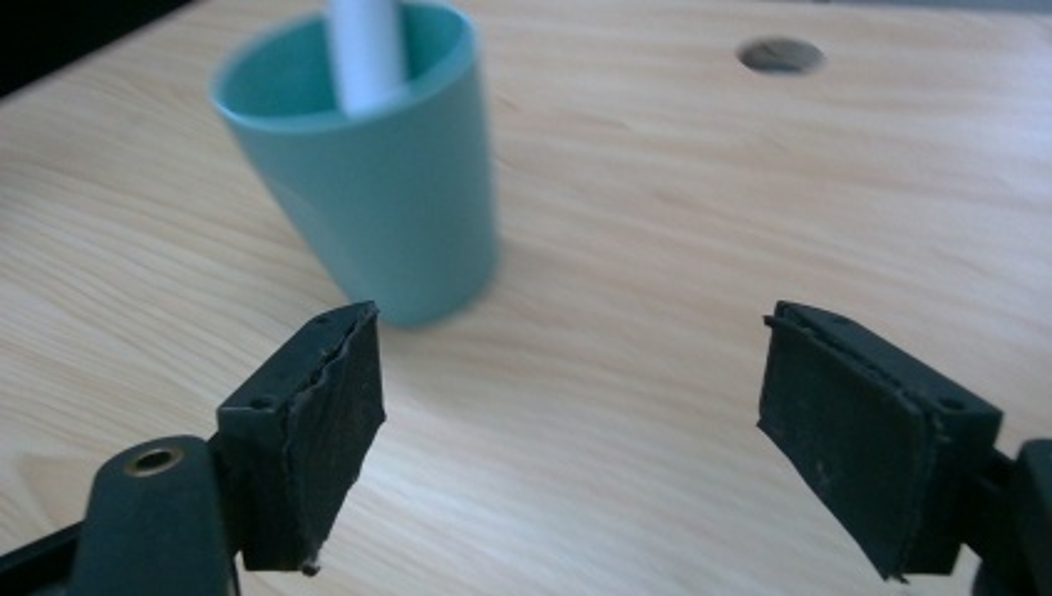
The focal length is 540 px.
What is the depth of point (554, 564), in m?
0.16
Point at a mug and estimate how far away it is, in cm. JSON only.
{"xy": [378, 187], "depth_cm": 16.9}
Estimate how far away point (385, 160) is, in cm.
16.3
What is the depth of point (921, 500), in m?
0.07
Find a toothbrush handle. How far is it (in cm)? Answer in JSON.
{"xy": [363, 50], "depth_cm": 19.3}
